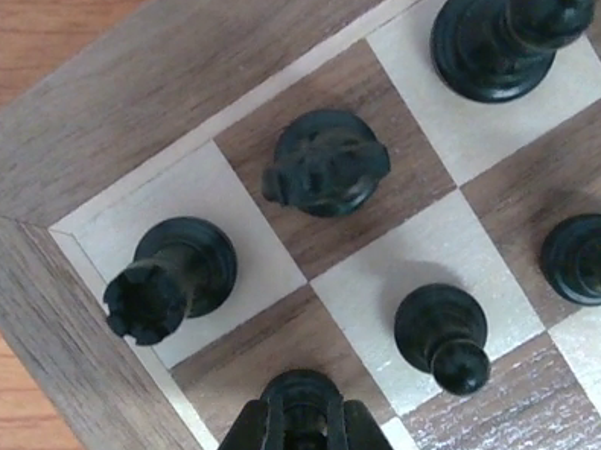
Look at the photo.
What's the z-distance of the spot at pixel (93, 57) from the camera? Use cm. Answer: About 10.0 cm
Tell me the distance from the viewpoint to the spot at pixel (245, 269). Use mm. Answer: About 105 mm
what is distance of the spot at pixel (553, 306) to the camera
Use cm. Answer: About 10.3 cm
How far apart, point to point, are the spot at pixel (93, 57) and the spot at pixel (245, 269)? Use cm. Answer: About 4.5 cm
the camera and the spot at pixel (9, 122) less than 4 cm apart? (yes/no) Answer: No
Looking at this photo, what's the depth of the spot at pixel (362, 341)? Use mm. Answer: About 106 mm
